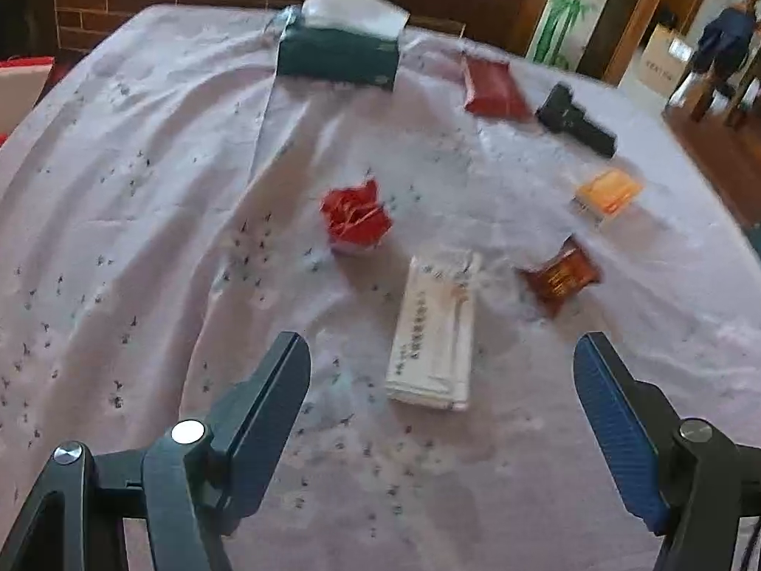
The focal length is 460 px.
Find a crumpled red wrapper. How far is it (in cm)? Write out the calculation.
Pixel: (356, 213)
Edge pixels: (325, 227), (384, 208)
Size in the image = sqrt((384 - 325)^2 + (227 - 208)^2) = 62 px
Physical size ≈ 4.6 cm
Distance = focal length * physical size / size in the image = 460 * 4.6 / 62 = 34.1 cm
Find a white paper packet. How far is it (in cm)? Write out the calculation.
Pixel: (435, 331)
Edge pixels: (396, 324), (474, 331)
Size in the image = sqrt((474 - 396)^2 + (331 - 324)^2) = 78 px
Physical size ≈ 5.3 cm
Distance = focal length * physical size / size in the image = 460 * 5.3 / 78 = 31.3 cm
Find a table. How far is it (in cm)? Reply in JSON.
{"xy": [166, 172], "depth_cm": 34.3}
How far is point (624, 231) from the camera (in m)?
0.462
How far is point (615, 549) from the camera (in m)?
0.218
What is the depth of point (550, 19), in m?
1.025
